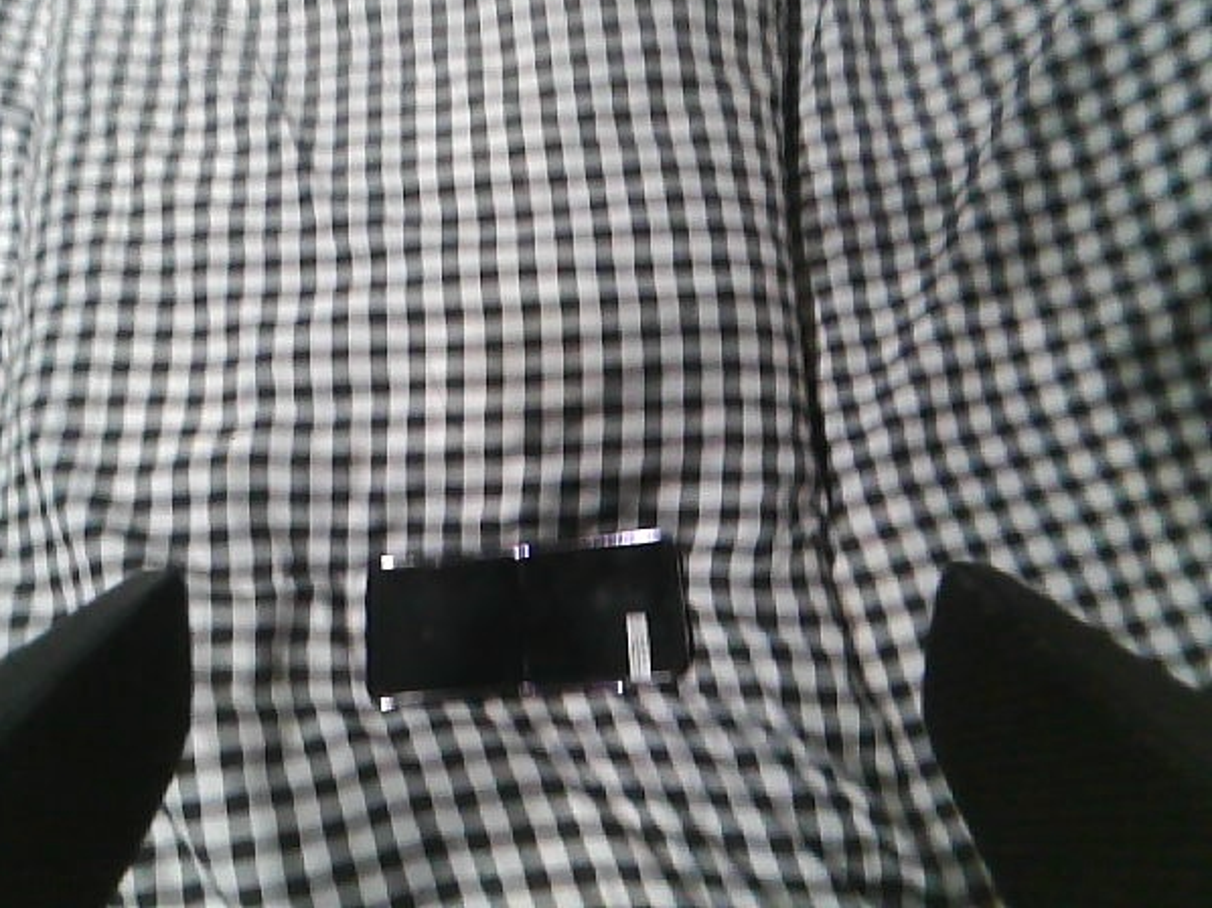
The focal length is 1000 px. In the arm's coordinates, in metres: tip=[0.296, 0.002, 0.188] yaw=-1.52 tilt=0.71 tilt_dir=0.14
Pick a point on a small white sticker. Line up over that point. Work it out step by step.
Small white sticker: at (637, 625)
Where the gripper would land: (612, 723)
Offset right in the image ~ 0.013 m
Offset up in the image ~ 0.048 m
Image right, in the arm's axes = (cos(yaw), sin(yaw)) = (cos(-1.52), sin(-1.52)) = (0.051, -0.999)
Image up, in the arm's axes = (-sin(yaw), cos(yaw)) = (0.999, 0.051)
Move = offset right * image right + offset up * image up = 0.013 * (0.051, -0.999) + 0.048 * (0.999, 0.051) = (0.049, -0.011) m
Goal = tip + move = (0.296, 0.002) + (0.049, -0.011) = (0.345, -0.009) m
Length of the move = sqrt(0.049**2 + (-0.011)**2) = 0.050 m
Lined up to begin with (within 0.02 m)? 0.050 >= 0.02, so no
